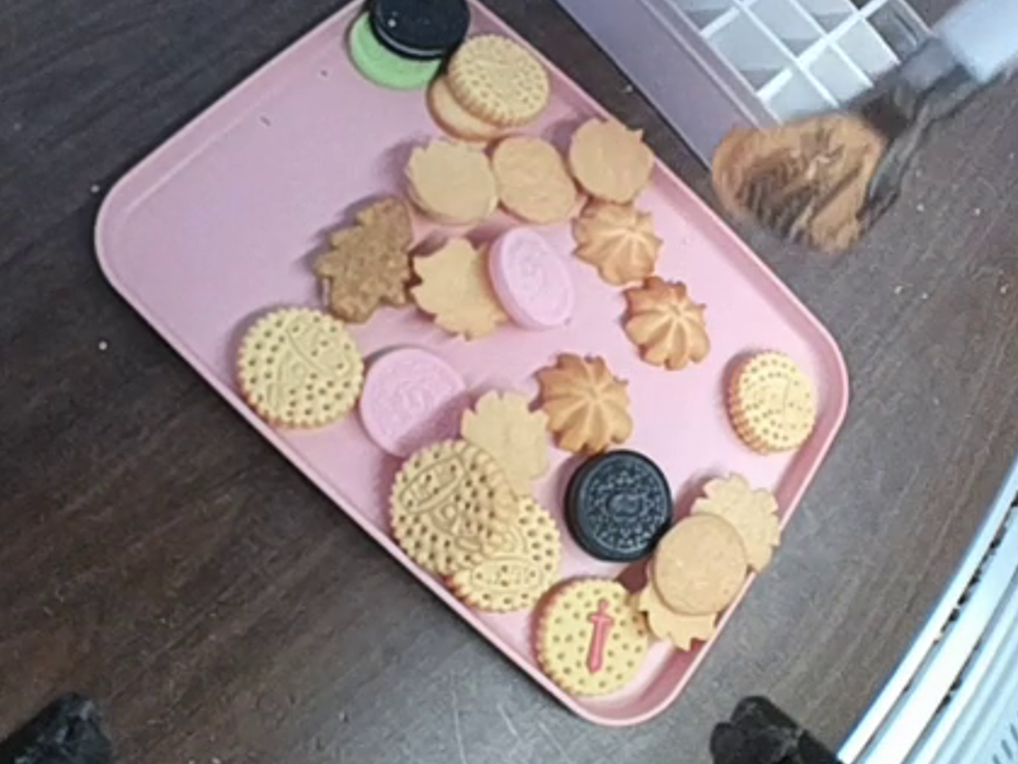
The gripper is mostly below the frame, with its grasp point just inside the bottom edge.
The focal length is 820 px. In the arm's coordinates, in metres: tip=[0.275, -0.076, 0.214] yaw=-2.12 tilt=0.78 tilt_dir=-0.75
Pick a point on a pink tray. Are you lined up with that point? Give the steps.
Pink tray: at (214, 229)
Spot straight below the gripper: (300, 653)
Error right in the picture ≈ -0.042 m
Error up in the picture ≈ 0.164 m
Picture right, in the arm's axes = (cos(yaw), sin(yaw)) = (cos(-2.12), sin(-2.12)) = (-0.522, -0.853)
Picture up, in the arm's axes = (-sin(yaw), cos(yaw)) = (0.853, -0.522)
Move = error right × picture right + error up × picture up = -0.042 × (-0.522, -0.853) + 0.164 × (0.853, -0.522) = (0.162, -0.050) m
New position = tip + move = (0.275, -0.076) + (0.162, -0.050) = (0.437, -0.126) m
Distance to move = √(0.162² + (-0.050)²) = 0.170 m
Lined up (within 0.02 m)? 0.170 ≥ 0.02, so no
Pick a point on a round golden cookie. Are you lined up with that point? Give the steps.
Round golden cookie: at (299, 357)
Spot straight below the gripper: (300, 653)
Error right in the picture ≈ -0.005 m
Error up in the picture ≈ 0.110 m
Picture right, in the arm's axes = (cos(yaw), sin(yaw)) = (cos(-2.12), sin(-2.12)) = (-0.522, -0.853)
Picture up, in the arm's axes = (-sin(yaw), cos(yaw)) = (0.853, -0.522)
Move = error right × picture right + error up × picture up = -0.005 × (-0.522, -0.853) + 0.110 × (0.853, -0.522) = (0.096, -0.053) m
New position = tip + move = (0.275, -0.076) + (0.096, -0.053) = (0.371, -0.129) m
Distance to move = √(0.096² + (-0.053)²) = 0.110 m
Lined up (within 0.02 m)? 0.110 ≥ 0.02, so no
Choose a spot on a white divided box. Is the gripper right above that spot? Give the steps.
White divided box: at (752, 18)
Spot straight below the gripper: (300, 653)
Error right in the picture ≈ 0.204 m
Error up in the picture ≈ 0.289 m
Picture right, in the arm's axes = (cos(yaw), sin(yaw)) = (cos(-2.12), sin(-2.12)) = (-0.522, -0.853)
Picture up, in the arm's axes = (-sin(yaw), cos(yaw)) = (0.853, -0.522)
Move = error right × picture right + error up × picture up = 0.204 × (-0.522, -0.853) + 0.289 × (0.853, -0.522) = (0.140, -0.325) m
New position = tip + move = (0.275, -0.076) + (0.140, -0.325) = (0.415, -0.401) m
Distance to move = √(0.140² + (-0.325)²) = 0.354 m
Lined up (within 0.02 m)? 0.354 ≥ 0.02, so no
